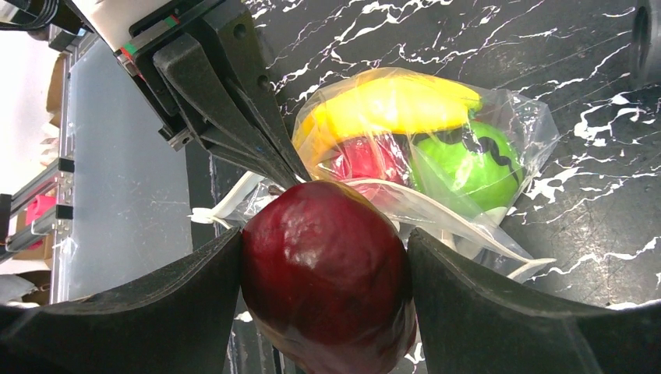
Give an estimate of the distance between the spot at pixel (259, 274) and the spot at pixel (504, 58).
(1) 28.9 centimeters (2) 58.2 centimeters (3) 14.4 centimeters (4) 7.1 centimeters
1
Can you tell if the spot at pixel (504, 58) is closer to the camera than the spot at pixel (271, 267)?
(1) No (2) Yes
1
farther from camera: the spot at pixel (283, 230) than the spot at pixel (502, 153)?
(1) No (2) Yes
1
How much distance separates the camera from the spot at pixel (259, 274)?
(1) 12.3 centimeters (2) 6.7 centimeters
1
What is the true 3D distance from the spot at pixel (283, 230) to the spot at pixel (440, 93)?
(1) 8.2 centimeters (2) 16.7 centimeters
2
